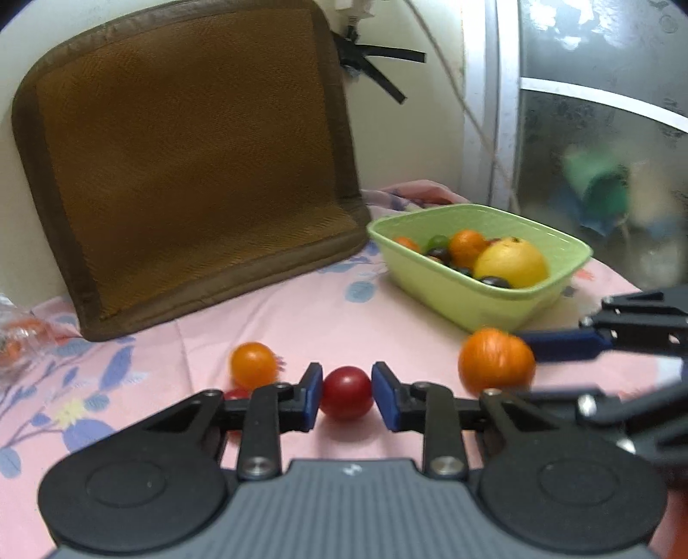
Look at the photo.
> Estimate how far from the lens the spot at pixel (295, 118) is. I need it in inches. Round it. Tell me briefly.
From the lens, the spot at pixel (295, 118) is about 13 inches away.
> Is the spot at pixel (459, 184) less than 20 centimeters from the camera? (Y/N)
N.
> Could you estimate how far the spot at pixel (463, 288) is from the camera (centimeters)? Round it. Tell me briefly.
The spot at pixel (463, 288) sits 20 centimeters from the camera.
